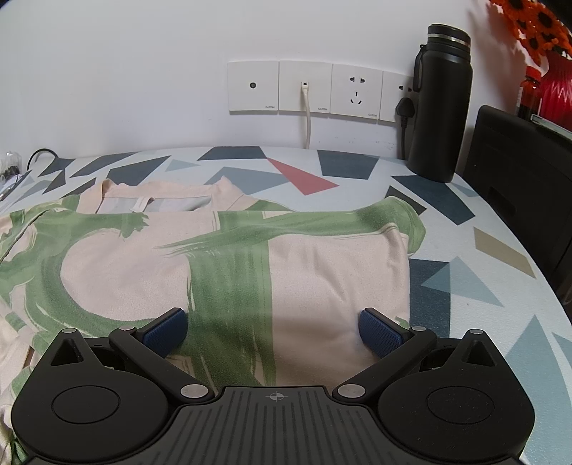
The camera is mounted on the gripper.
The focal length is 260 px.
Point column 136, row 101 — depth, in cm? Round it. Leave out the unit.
42
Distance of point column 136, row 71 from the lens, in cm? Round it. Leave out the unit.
38
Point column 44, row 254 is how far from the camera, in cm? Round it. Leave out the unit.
18
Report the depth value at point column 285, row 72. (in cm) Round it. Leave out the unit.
37
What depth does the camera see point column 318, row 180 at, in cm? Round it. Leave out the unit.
33
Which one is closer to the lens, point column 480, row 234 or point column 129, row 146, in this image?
point column 480, row 234
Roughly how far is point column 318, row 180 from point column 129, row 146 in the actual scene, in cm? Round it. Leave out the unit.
41
